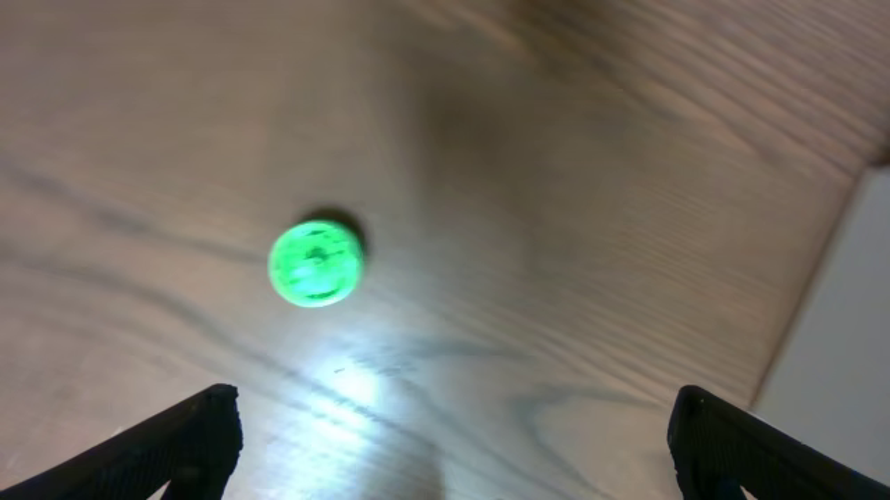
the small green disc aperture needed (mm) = 55
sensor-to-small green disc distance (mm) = 270
